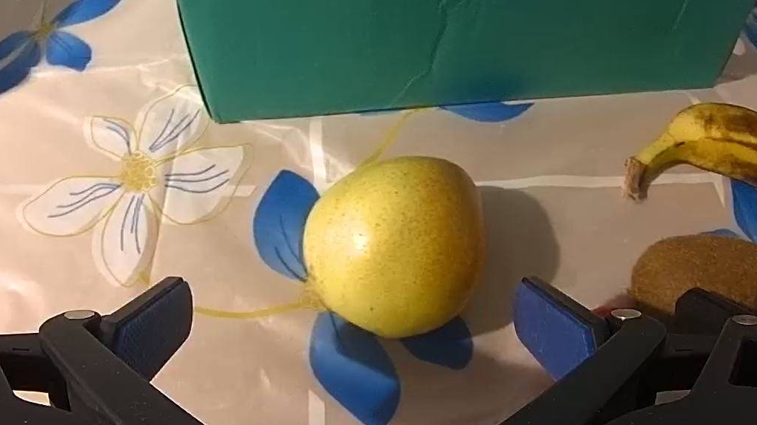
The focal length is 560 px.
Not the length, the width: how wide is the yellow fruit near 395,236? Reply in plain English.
Roughly 5.8 centimeters.
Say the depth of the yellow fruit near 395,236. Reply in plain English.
Roughly 16.4 centimeters from the viewpoint.
